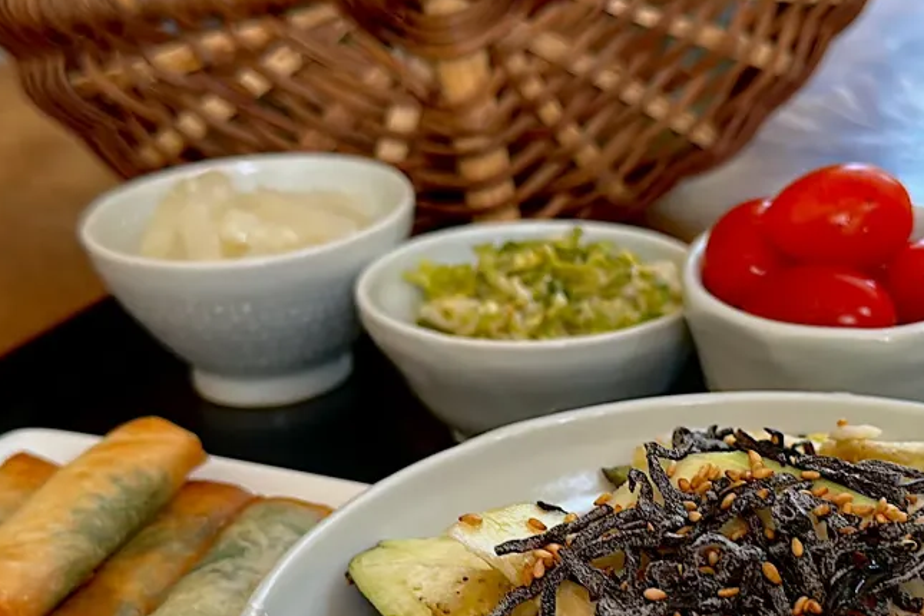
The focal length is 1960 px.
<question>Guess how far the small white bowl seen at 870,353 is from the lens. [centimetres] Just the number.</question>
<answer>46.1</answer>
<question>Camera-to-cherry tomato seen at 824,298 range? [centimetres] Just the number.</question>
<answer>47.3</answer>
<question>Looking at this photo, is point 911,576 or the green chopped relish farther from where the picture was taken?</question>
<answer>green chopped relish</answer>
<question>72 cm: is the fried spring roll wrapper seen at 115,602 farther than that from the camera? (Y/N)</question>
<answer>N</answer>
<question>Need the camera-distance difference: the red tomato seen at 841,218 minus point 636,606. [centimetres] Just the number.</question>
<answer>10.7</answer>
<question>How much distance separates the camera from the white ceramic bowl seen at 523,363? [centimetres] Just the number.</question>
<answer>48.5</answer>
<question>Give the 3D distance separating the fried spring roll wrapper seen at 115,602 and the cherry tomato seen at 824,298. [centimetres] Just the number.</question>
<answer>18.0</answer>
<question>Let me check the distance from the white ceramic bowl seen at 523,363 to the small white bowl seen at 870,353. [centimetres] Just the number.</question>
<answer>8.7</answer>
